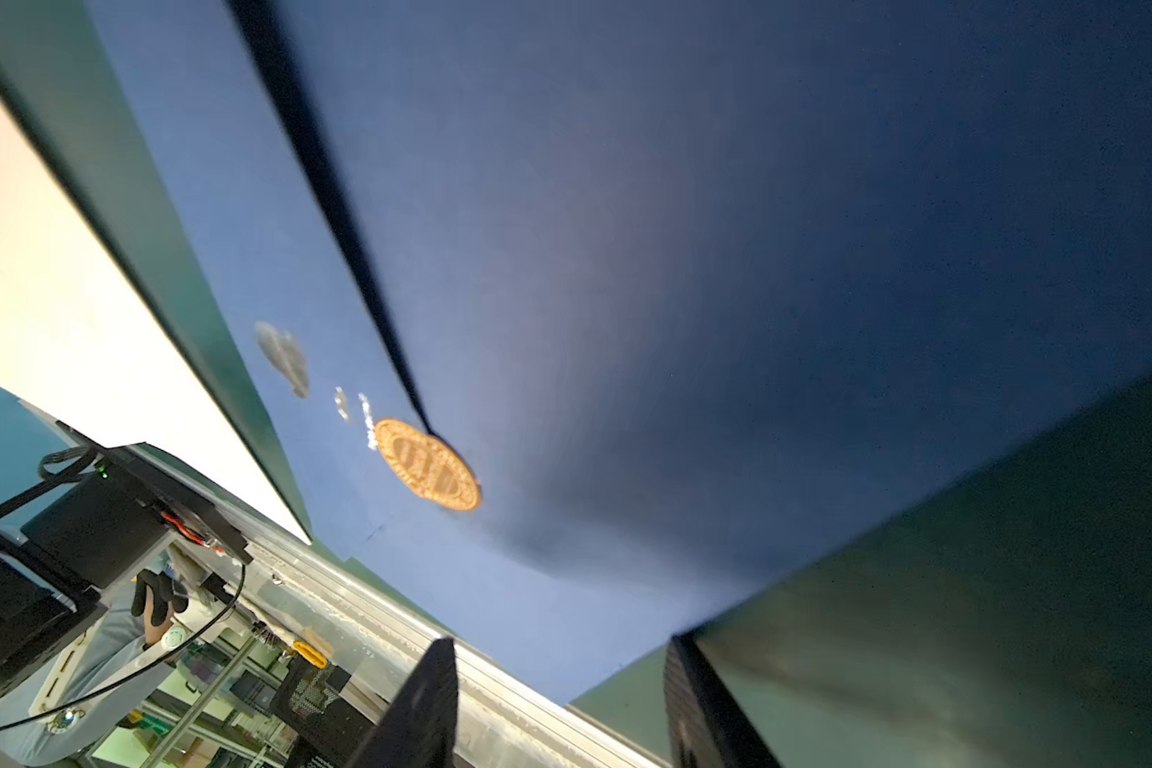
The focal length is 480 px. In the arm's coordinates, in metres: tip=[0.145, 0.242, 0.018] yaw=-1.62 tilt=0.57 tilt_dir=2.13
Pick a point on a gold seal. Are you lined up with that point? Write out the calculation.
Gold seal: pixel (419, 456)
Spot straight below the gripper: (587, 597)
Offset right in the image ≈ -0.041 m
Offset up in the image ≈ 0.023 m
Image right, in the arm's axes = (cos(yaw), sin(yaw)) = (cos(-1.62), sin(-1.62)) = (-0.049, -0.999)
Image up, in the arm's axes = (-sin(yaw), cos(yaw)) = (0.999, -0.049)
Move = offset right × image right + offset up × image up = -0.041 × (-0.049, -0.999) + 0.023 × (0.999, -0.049) = (0.025, 0.040) m
Goal = tip + move = (0.145, 0.242) + (0.025, 0.040) = (0.170, 0.282) m
Length of the move = √(0.025² + 0.040²) = 0.047 m
Lined up (within 0.02 m)? 0.047 ≥ 0.02, so no
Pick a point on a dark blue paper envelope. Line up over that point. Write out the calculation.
Dark blue paper envelope: pixel (764, 253)
Spot straight below the gripper: (587, 597)
Offset right in the image ≈ 0.013 m
Offset up in the image ≈ 0.083 m
Image right, in the arm's axes = (cos(yaw), sin(yaw)) = (cos(-1.62), sin(-1.62)) = (-0.049, -0.999)
Image up, in the arm's axes = (-sin(yaw), cos(yaw)) = (0.999, -0.049)
Move = offset right × image right + offset up × image up = 0.013 × (-0.049, -0.999) + 0.083 × (0.999, -0.049) = (0.082, -0.017) m
Goal = tip + move = (0.145, 0.242) + (0.082, -0.017) = (0.227, 0.225) m
Length of the move = √(0.082² + (-0.017)²) = 0.084 m
Lined up before the move (within 0.02 m)? 0.084 ≥ 0.02, so no
